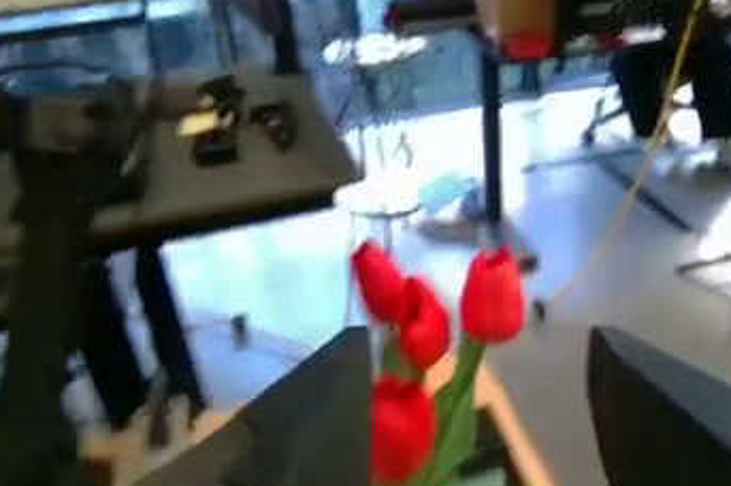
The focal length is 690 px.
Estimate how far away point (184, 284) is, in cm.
260.1
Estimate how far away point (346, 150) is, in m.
0.971
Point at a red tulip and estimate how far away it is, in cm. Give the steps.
Pixel: (491, 299)
Opposite edges: (492, 254), (492, 342)
Apparent span = 342 - 254 = 88 px
True span ≈ 4.3 cm
Distance = focal length × true span / apparent span = 690 × 4.3 / 88 = 33.7 cm
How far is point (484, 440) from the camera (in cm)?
64.6
